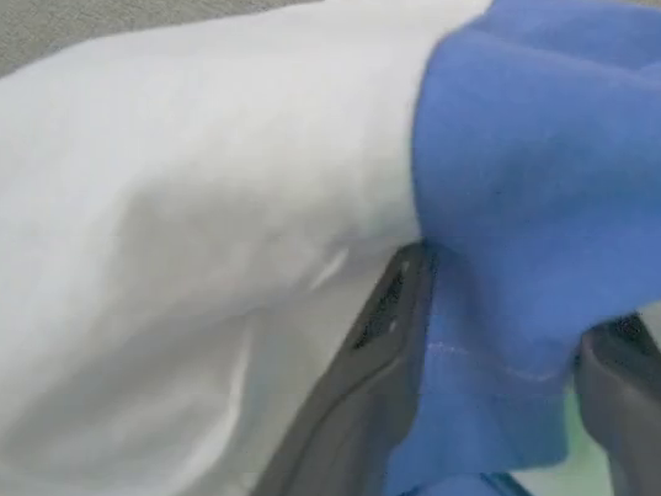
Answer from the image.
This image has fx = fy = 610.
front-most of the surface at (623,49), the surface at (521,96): The surface at (521,96)
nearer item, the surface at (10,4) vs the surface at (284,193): The surface at (284,193)
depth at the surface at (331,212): 102 mm
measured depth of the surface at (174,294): 111 mm
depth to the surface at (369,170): 97 mm
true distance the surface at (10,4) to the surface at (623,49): 249 mm
